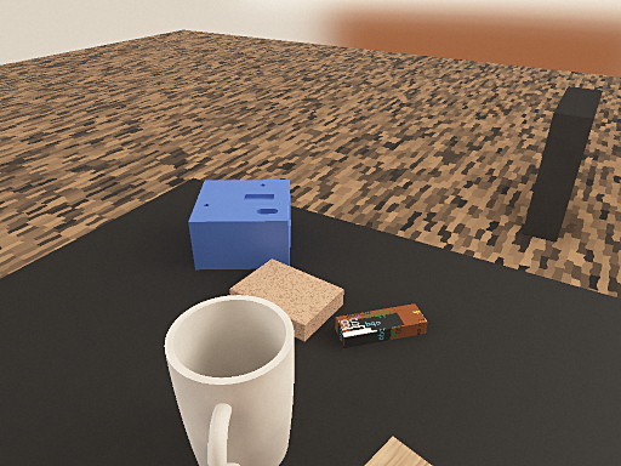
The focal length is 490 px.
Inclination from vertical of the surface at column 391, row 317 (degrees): 90
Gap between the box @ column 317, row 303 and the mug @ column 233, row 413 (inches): 3
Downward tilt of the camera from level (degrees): 31
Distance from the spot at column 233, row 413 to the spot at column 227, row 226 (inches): 10
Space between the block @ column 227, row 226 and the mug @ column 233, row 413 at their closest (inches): 7
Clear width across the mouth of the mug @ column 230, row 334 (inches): 3
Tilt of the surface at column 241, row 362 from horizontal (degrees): 86
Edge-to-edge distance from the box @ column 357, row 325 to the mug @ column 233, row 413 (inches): 3
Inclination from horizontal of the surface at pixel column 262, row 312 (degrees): 89
